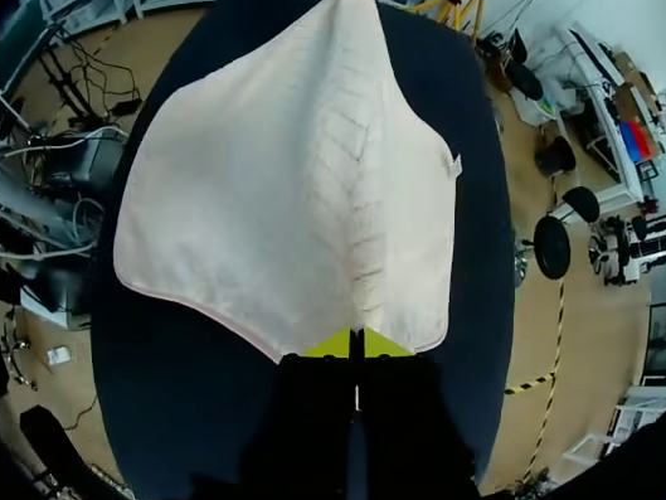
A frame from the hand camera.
The distance between the camera and the towel located at (278, 179) comes out to 250 millimetres.
Relative to the camera, the spot at (156, 103) sits at a depth of 327 millimetres.
The spot at (205, 173) appears at a camera distance of 272 millimetres.
Looking through the camera, the spot at (203, 417) is about 274 millimetres away.
